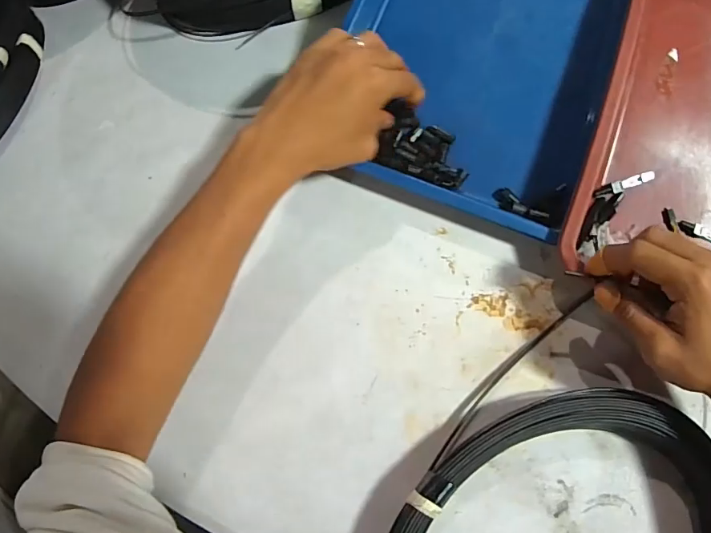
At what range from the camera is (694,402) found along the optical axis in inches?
12.34

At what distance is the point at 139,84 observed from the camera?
46.4 centimetres

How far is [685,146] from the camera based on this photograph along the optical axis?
0.344 m

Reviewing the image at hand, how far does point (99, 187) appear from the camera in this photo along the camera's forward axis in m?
0.418

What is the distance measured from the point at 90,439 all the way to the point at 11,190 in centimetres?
31.0

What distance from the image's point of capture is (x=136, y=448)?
27.5 cm

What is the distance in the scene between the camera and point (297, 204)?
402 millimetres

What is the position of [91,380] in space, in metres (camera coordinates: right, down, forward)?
(-0.160, 0.074, 0.265)

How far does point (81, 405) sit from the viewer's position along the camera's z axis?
261 mm

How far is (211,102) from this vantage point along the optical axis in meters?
0.444

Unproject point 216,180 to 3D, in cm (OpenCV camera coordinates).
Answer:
(-9.0, -5.3, 30.7)

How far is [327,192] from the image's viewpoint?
404mm

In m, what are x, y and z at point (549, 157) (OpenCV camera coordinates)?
(0.159, -0.086, 0.375)

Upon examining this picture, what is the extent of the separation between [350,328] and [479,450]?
131mm

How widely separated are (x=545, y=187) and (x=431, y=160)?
0.096 m

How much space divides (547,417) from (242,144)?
10.38 inches

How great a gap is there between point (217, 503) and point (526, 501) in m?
0.219

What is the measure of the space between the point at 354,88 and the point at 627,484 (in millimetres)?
351
